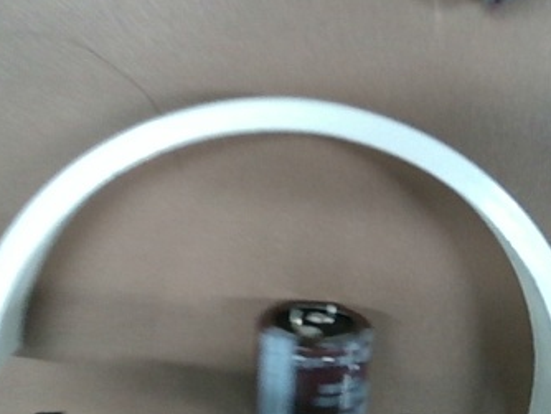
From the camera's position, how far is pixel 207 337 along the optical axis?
0.186m

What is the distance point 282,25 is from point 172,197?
0.055 m

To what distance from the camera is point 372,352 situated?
0.186m

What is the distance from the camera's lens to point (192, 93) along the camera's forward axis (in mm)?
171

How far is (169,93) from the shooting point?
0.562ft

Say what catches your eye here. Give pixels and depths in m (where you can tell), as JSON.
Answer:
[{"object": "white half-ring clamp", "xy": [286, 116]}, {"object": "small dark capacitor", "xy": [315, 401], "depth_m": 0.161}]

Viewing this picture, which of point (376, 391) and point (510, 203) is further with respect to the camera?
point (376, 391)

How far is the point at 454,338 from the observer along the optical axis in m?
0.184

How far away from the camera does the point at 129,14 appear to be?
0.167 m

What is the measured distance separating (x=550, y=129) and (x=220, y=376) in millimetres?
116

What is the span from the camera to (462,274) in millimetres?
180

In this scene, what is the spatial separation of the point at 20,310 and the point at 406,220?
112mm

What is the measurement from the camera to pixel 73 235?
0.181 metres

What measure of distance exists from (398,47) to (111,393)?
13.0cm

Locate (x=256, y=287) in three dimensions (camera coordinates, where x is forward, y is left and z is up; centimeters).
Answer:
(18.3, 0.5, -2.3)

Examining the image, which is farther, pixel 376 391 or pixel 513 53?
pixel 376 391

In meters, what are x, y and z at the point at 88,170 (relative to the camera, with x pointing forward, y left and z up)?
(0.152, 0.044, 0.009)
